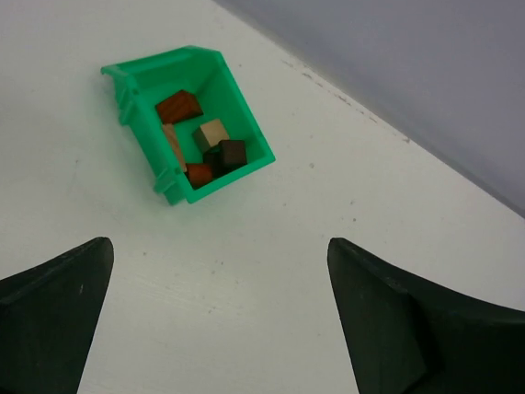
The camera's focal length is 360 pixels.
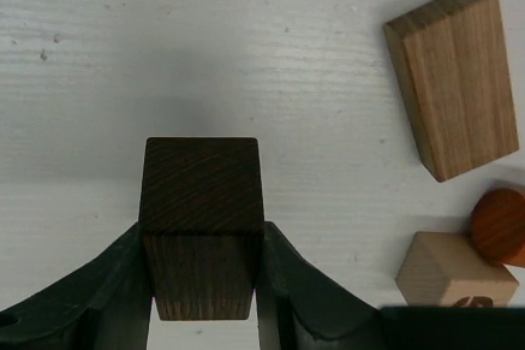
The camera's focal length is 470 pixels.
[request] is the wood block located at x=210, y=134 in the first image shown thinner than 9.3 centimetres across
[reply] Yep.
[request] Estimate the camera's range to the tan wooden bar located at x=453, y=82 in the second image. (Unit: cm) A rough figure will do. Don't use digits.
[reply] Fifteen centimetres.
